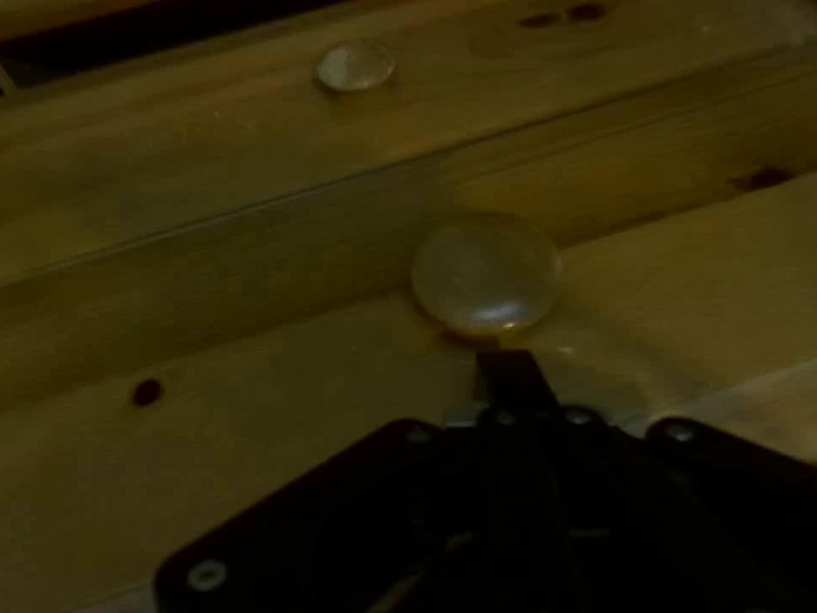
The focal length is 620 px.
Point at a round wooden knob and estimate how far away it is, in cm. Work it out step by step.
Location: (355, 69)
Edge pixels: (317, 73), (393, 58)
Size in the image = √((393 - 317)² + (73 - 58)²) = 77 px
Actual size ≈ 4.6 cm
Distance = focal length · actual size / size in the image = 620 · 4.6 / 77 = 37.0 cm
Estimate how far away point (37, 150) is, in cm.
36.7
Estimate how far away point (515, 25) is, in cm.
39.3
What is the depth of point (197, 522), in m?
0.183
